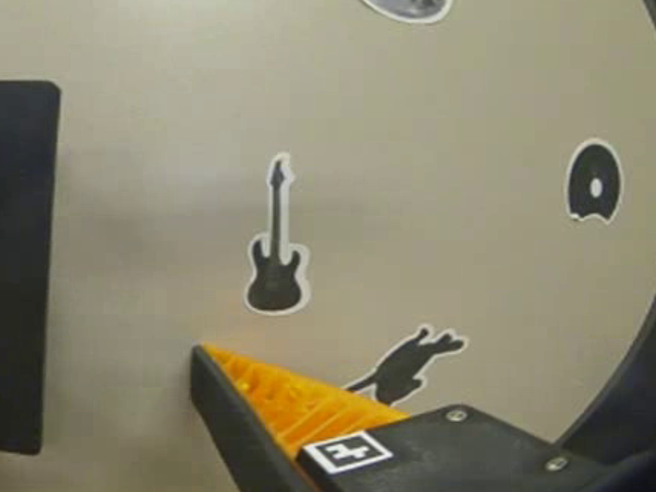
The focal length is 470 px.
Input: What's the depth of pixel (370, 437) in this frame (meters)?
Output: It's about 0.094 meters away.
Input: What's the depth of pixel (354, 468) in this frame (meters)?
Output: It's about 0.083 meters away.
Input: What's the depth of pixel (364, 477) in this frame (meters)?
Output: It's about 0.079 meters away.
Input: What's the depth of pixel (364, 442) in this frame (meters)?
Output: It's about 0.093 meters away.
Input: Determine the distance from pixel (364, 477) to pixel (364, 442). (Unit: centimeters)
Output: Around 1.4 centimeters, point to point.
